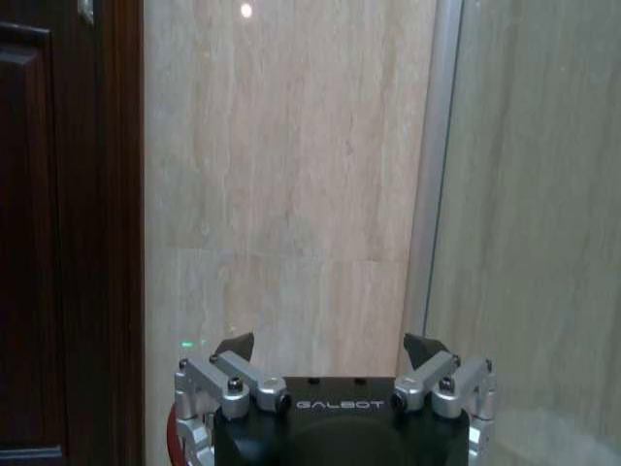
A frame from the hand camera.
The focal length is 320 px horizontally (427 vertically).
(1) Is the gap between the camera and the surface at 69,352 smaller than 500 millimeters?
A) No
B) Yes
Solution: A
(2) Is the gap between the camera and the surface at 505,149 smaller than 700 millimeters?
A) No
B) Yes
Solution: B
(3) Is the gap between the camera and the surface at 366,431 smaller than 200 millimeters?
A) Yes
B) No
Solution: A
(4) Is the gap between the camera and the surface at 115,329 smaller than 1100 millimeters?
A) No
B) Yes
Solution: B
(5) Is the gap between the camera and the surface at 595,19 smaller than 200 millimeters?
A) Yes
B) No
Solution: B
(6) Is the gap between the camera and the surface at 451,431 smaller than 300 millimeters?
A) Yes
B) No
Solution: A
